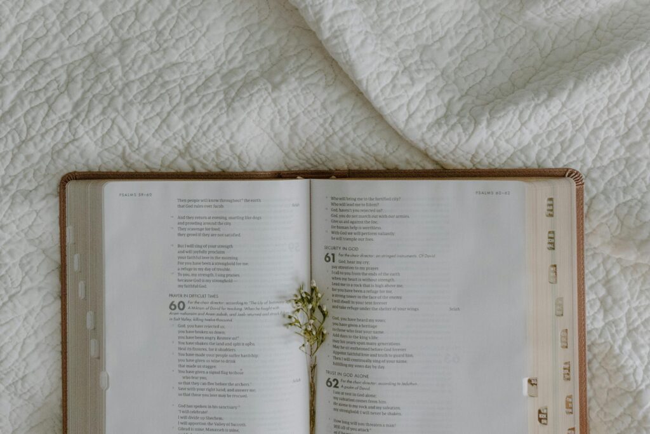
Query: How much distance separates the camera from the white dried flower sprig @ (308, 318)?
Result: It's about 50.0 centimetres away.
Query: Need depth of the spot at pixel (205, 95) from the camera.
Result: It's about 51.9 centimetres away.
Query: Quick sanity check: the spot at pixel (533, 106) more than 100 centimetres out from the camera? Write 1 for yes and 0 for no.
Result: 0
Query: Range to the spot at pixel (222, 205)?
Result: Around 50.2 centimetres.
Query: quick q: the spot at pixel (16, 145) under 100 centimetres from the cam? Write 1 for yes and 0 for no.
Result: 1
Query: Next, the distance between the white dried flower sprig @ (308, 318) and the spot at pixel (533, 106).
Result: I'd say 19.2 centimetres.
